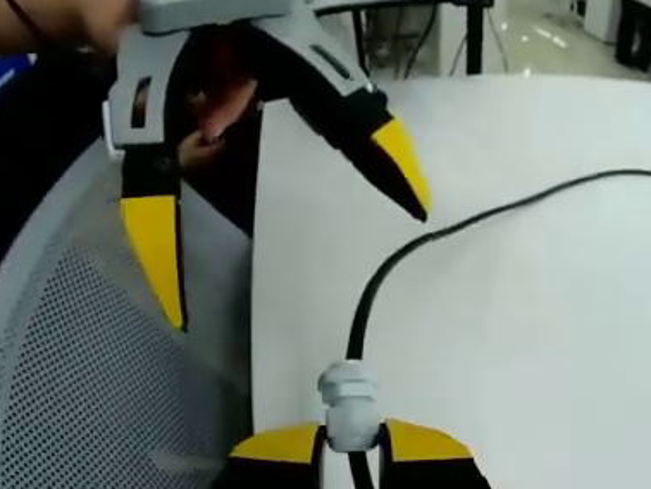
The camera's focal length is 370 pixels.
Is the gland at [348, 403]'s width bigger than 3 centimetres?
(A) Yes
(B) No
(B) No

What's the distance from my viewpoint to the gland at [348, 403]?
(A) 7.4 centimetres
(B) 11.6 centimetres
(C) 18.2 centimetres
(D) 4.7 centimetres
(B) 11.6 centimetres

